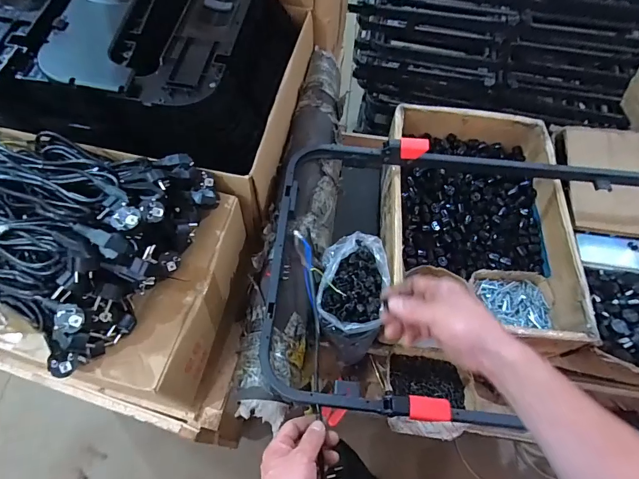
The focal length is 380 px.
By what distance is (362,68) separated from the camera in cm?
153.1

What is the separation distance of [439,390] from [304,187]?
0.475 meters

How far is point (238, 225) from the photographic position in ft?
2.315

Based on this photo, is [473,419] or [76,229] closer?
[76,229]

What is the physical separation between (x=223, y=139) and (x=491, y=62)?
1.186 m

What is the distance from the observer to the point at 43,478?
3.973ft

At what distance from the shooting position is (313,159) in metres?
0.787

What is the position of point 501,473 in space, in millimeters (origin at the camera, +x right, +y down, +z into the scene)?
(594, 768, 1285)

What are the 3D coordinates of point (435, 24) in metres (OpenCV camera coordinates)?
(0.411, -0.773, 1.393)

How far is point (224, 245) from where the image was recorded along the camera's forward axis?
25.24 inches

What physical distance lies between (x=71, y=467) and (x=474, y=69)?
2027mm

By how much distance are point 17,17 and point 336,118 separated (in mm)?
638

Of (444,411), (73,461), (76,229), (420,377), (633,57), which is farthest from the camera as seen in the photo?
(633,57)

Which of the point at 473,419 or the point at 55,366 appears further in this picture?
the point at 473,419

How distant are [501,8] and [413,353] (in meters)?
1.251

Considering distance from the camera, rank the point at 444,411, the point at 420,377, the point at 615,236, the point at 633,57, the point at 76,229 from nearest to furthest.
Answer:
the point at 76,229, the point at 444,411, the point at 420,377, the point at 615,236, the point at 633,57

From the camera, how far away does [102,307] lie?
500mm

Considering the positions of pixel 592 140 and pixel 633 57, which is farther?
pixel 633 57

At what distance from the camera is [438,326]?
1.527ft

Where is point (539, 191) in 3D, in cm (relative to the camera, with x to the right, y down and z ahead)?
(50.0, -10.9, 89.9)

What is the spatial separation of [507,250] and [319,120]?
512 millimetres

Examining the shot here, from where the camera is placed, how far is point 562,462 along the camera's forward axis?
0.392 m

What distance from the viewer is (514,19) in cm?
128.6
